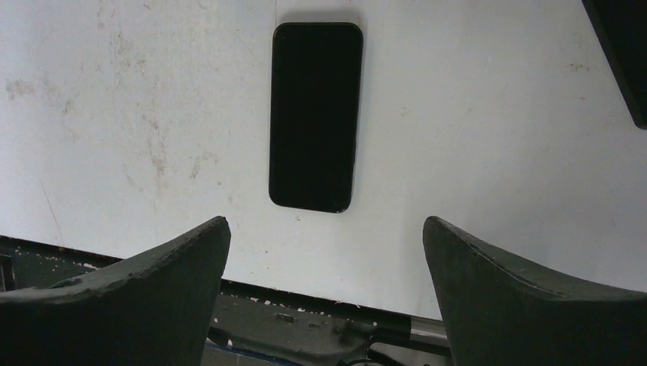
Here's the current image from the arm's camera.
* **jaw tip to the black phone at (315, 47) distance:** 159mm.
